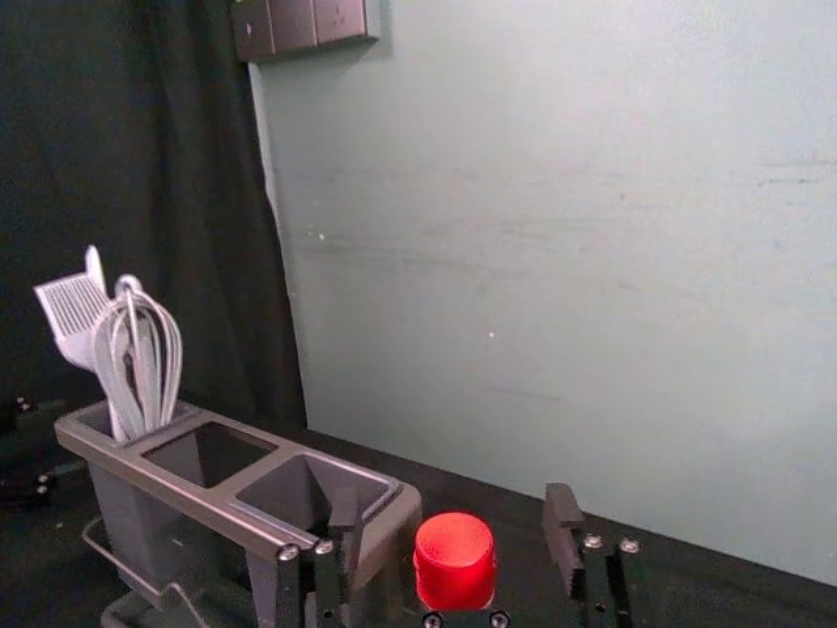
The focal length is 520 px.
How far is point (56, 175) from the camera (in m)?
0.742
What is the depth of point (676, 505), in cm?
72.7
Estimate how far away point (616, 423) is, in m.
0.737
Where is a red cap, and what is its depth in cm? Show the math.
Location: (455, 563)
Edges: (412, 561), (496, 561)
Size in pixels = 496 - 412 = 84 px
Actual size: about 3.1 cm
Depth = focal length * actual size / size in pixels = 520 * 3.1 / 84 = 19.2 cm
